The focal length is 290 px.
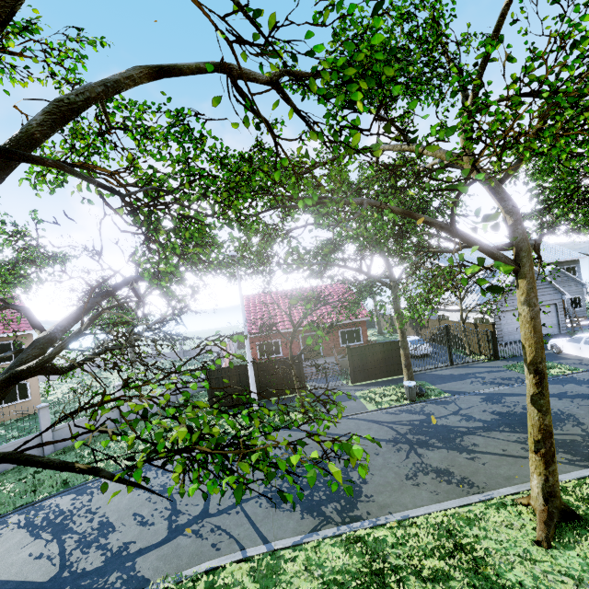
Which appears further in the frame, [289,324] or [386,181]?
[289,324]

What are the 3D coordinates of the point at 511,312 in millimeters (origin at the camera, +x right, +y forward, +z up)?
(16984, 23078, -1406)

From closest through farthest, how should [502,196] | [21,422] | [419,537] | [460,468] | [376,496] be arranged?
[419,537], [502,196], [376,496], [460,468], [21,422]

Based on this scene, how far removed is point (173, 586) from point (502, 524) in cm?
808

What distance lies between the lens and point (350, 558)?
7000 millimetres

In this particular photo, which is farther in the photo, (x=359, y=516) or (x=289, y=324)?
(x=289, y=324)

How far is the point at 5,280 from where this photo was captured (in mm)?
11688

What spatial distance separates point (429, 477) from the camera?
9.54 m

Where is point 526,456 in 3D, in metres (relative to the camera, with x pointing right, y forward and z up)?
(7.81, 9.90, -5.46)

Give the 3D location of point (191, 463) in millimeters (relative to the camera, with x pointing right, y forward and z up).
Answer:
(-1214, 3484, -1998)

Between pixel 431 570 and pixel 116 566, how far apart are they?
7.81 m

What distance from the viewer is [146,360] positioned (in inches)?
1591

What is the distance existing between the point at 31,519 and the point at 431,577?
12656mm

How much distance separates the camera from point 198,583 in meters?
6.85

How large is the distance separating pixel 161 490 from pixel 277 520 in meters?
4.96

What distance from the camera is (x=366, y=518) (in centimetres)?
820

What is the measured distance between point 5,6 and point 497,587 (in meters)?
11.2

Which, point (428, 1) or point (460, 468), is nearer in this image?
point (428, 1)

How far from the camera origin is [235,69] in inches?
222

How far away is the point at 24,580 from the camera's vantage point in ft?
25.1

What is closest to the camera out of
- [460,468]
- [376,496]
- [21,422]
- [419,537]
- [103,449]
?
[419,537]

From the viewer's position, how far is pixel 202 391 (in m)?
22.1

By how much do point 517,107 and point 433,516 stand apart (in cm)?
994
